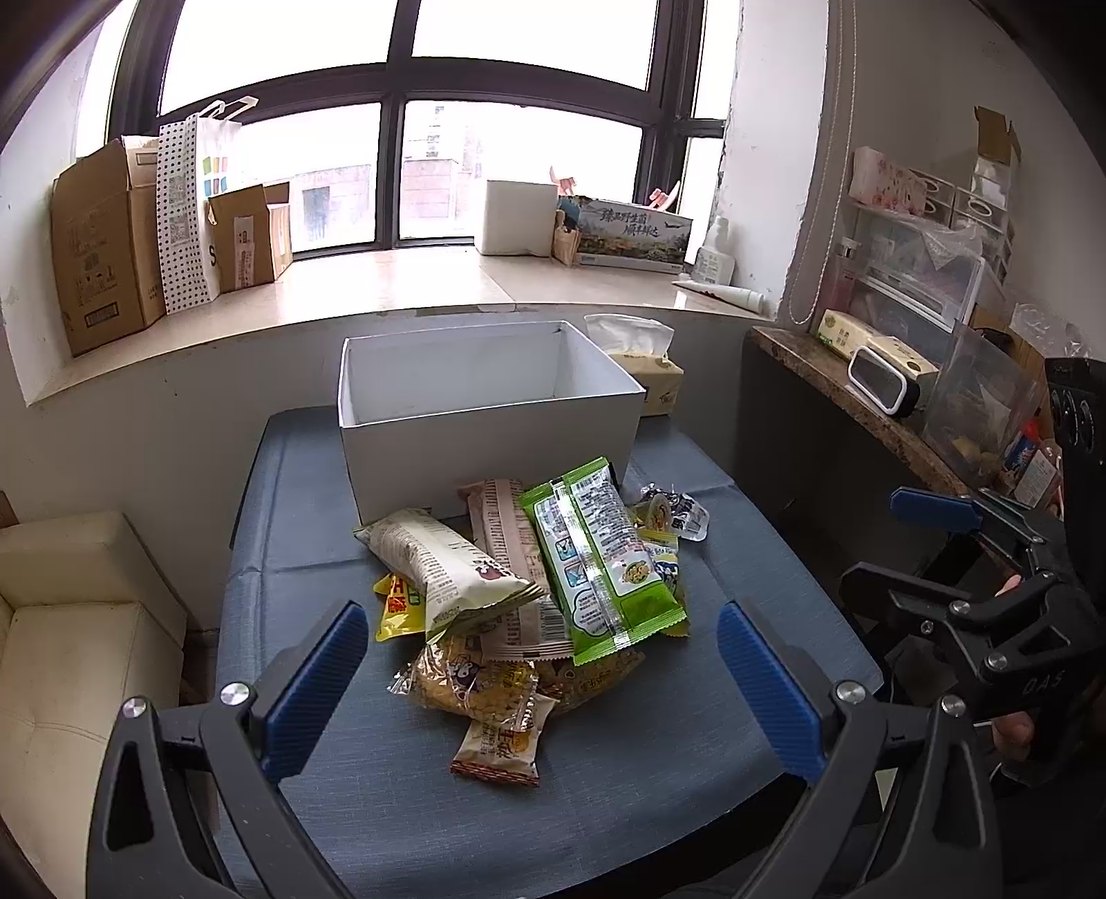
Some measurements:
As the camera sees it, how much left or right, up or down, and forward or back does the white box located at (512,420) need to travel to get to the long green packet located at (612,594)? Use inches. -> right 3, down 5, back 4
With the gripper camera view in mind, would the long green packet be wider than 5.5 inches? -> No
